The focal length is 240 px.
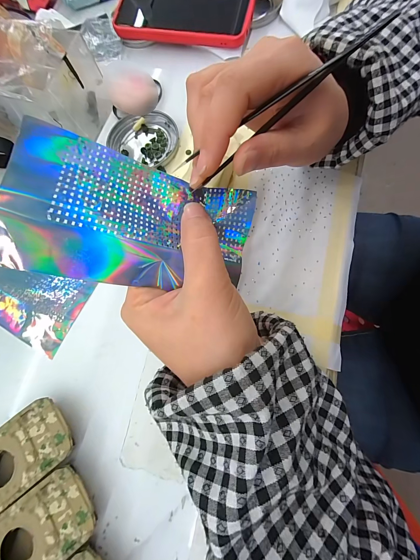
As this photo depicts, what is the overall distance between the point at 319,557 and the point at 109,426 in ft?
0.548

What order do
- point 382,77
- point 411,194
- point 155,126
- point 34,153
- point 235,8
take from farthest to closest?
point 411,194 > point 235,8 > point 155,126 > point 382,77 > point 34,153

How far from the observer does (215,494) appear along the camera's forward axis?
4.34 inches

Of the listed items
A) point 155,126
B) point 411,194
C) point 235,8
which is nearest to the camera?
point 155,126

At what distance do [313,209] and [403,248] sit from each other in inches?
9.55

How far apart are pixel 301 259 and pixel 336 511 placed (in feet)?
0.544

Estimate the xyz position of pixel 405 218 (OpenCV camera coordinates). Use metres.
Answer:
(0.343, -0.110, 0.402)

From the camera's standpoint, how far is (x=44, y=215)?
0.110 meters

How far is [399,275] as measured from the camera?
0.376 meters

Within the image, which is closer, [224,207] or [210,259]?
[210,259]

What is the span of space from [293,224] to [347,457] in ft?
0.581

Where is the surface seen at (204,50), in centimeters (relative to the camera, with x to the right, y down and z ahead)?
(-0.6, -28.4, 28.3)

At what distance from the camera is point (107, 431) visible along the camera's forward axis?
8.52 inches

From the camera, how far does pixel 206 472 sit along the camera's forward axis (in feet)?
0.392

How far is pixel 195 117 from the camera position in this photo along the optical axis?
0.136 metres

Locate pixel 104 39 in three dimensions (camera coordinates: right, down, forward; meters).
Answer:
(-0.134, -0.311, 0.302)

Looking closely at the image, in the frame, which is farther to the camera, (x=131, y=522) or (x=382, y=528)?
(x=131, y=522)

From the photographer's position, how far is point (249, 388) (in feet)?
0.345

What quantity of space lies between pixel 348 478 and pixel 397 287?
35.3 cm

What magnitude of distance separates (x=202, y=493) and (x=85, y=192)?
5.82 inches

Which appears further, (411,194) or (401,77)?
(411,194)

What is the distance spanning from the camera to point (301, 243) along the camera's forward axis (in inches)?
8.77

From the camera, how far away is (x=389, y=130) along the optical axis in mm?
160
